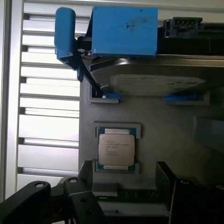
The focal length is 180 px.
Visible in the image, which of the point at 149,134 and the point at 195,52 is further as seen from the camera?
the point at 149,134

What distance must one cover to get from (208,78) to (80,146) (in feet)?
0.55

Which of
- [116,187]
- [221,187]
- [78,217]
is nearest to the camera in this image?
[78,217]

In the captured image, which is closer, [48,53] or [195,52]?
[195,52]

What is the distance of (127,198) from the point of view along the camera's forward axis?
212mm

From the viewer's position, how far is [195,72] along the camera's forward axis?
9.4 centimetres

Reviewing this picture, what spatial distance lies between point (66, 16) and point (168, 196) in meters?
0.10

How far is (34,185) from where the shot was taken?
0.09 m

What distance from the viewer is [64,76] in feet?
0.77

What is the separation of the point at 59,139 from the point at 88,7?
6.75 inches

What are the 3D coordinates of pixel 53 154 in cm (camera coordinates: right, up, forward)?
(-7.6, -5.6, 23.7)

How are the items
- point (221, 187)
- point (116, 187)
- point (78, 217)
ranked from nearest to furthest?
point (78, 217)
point (221, 187)
point (116, 187)

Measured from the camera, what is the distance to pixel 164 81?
12.2cm

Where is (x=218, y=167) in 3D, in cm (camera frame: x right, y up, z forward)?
(13.1, -6.8, 22.5)

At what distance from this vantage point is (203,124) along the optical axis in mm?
207

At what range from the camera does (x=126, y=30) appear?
0.234 ft

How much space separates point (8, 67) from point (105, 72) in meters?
0.19

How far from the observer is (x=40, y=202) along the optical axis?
0.09 metres

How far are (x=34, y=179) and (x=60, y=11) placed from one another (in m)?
0.23

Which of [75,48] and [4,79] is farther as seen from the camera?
[4,79]

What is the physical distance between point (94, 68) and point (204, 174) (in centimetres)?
20.6

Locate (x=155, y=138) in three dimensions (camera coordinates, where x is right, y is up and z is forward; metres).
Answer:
(0.054, -0.033, 0.227)

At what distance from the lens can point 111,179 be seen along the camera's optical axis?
0.23 meters
